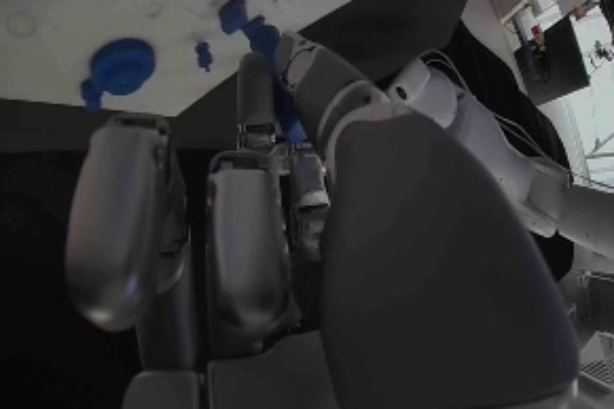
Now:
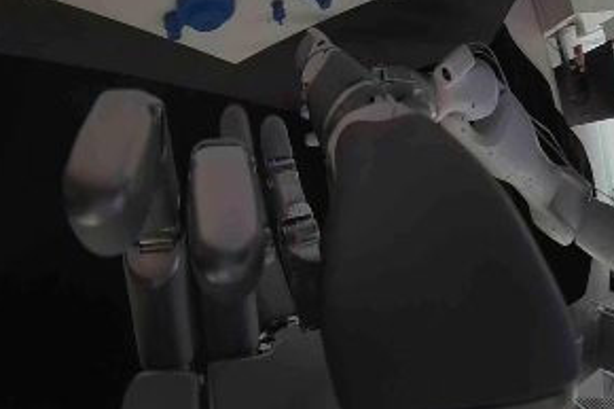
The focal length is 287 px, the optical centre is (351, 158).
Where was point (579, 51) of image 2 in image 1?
[537, 31]
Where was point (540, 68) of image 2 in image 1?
[501, 56]
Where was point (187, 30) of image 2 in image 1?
[107, 97]
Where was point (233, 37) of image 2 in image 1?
[160, 93]
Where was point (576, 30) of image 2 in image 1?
[533, 11]
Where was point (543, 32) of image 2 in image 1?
[499, 19]
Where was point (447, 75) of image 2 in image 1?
[403, 94]
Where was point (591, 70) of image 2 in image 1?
[551, 48]
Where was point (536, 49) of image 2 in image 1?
[495, 37]
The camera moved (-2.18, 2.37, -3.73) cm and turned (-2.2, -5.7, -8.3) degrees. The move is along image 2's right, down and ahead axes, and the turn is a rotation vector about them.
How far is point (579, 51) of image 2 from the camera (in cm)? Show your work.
In image 1: (537, 31)
Lens distortion: too large to triangulate
Estimated depth ~ 136.5 cm
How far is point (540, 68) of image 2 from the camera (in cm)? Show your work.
In image 1: (501, 56)
Lens distortion: too large to triangulate
Estimated depth ~ 149.8 cm
